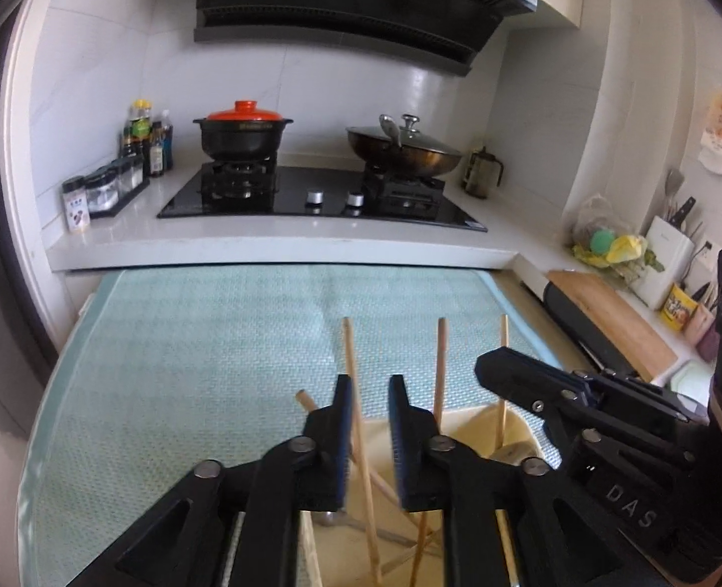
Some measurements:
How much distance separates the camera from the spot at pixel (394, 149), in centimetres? 63.8
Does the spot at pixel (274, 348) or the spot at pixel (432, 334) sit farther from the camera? spot at pixel (432, 334)
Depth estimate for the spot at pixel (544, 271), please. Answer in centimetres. 58.0
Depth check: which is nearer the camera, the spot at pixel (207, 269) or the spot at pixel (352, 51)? spot at pixel (207, 269)
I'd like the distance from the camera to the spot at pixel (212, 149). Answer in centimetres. 60.5
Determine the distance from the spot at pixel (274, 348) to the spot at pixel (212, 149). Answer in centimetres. 52.6
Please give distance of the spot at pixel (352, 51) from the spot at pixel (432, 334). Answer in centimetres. 91.8
